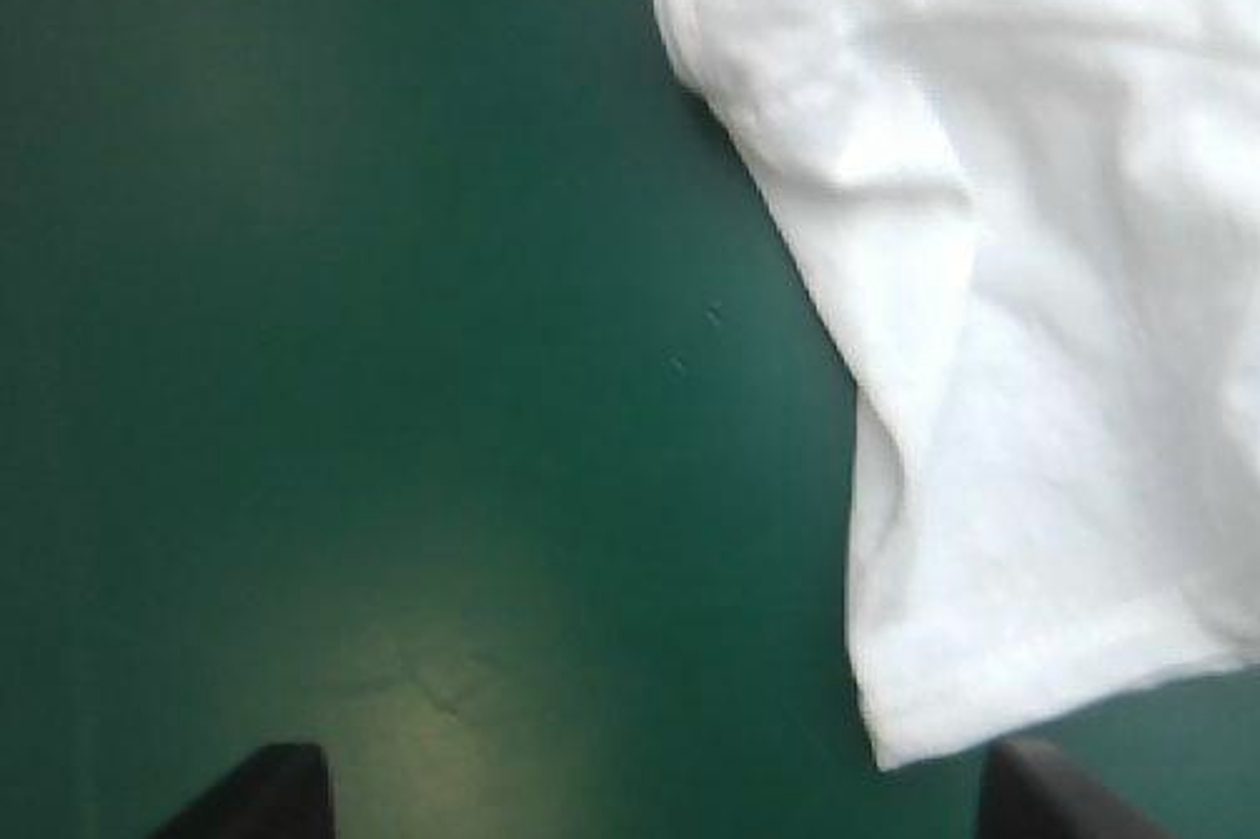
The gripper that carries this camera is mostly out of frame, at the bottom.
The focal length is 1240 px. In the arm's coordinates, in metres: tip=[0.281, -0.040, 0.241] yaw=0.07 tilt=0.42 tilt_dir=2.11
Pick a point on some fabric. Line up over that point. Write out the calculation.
Fabric: at (1120, 221)
Going straight down, the gripper lands at: (800, 644)
Error right in the picture ≈ 0.070 m
Error up in the picture ≈ 0.089 m
Picture right, in the arm's axes = (cos(yaw), sin(yaw)) = (cos(0.07), sin(0.07)) = (0.998, 0.070)
Picture up, in the arm's axes = (-sin(yaw), cos(yaw)) = (-0.070, 0.998)
Move = error right * picture right + error up * picture up = 0.070 * (0.998, 0.070) + 0.089 * (-0.070, 0.998) = (0.064, 0.094) m
Target = tip + move = (0.281, -0.040) + (0.064, 0.094) = (0.345, 0.054) m
Length of the move = sqrt(0.064^2 + 0.094^2) = 0.114 m
Lined up already (within 0.02 m)? 0.114 >= 0.02, so no
